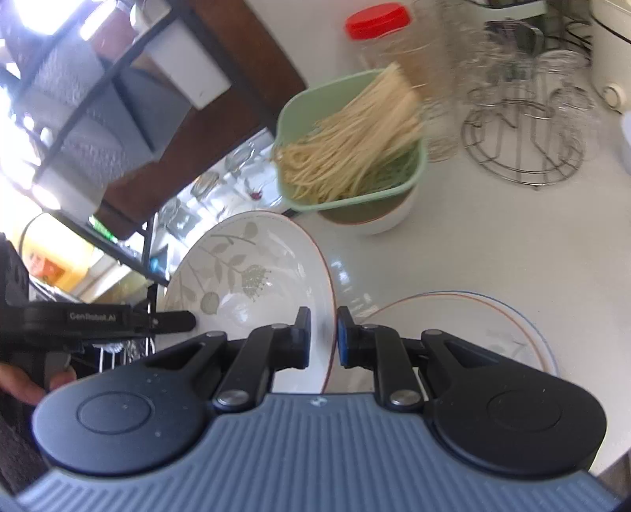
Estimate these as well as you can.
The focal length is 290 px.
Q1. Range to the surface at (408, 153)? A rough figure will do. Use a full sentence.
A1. The surface at (408, 153) has a depth from the camera of 22 centimetres.

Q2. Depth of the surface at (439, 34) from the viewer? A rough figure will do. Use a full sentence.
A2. In camera coordinates, the surface at (439, 34) has a depth of 28 centimetres.

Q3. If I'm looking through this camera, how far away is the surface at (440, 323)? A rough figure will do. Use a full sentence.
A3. The distance from the camera to the surface at (440, 323) is 21 centimetres.

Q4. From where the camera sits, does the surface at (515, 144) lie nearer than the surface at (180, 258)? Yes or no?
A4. yes

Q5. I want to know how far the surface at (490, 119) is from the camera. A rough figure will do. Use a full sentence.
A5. The surface at (490, 119) has a depth from the camera of 32 centimetres.

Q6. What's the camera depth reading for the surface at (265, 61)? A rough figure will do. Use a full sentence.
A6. The camera is separated from the surface at (265, 61) by 31 centimetres.

